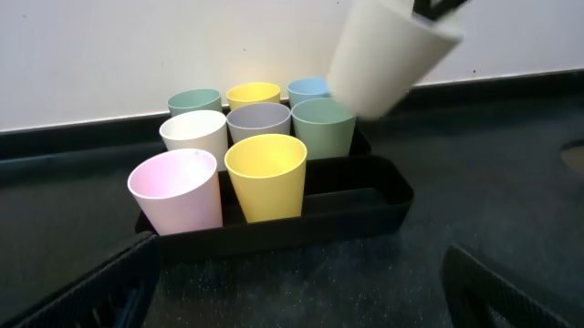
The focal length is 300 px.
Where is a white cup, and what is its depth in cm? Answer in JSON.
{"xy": [193, 122], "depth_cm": 37.7}
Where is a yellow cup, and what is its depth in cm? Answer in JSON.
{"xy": [266, 158], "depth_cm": 30.9}
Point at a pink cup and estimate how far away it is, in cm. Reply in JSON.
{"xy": [173, 182], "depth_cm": 29.6}
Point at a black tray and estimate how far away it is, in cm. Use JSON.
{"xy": [358, 190], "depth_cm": 35.4}
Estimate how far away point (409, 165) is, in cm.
39.8
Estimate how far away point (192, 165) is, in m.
0.294
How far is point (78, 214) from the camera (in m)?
0.357
